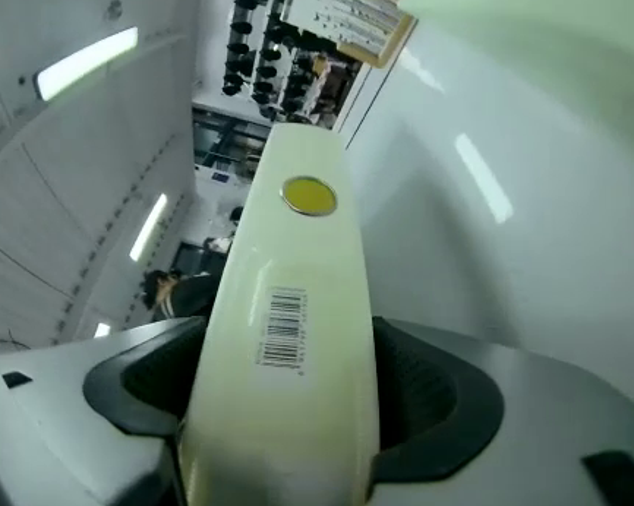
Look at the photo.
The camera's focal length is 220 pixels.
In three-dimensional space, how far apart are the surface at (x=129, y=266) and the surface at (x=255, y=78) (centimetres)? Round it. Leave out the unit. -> 367
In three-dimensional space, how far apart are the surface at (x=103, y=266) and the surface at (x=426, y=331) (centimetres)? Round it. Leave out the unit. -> 340
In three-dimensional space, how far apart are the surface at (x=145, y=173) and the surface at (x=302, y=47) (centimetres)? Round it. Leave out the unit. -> 301
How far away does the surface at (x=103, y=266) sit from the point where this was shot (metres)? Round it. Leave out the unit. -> 2.11
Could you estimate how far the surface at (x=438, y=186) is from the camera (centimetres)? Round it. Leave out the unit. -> 13
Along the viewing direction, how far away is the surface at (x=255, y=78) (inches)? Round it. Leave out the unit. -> 85
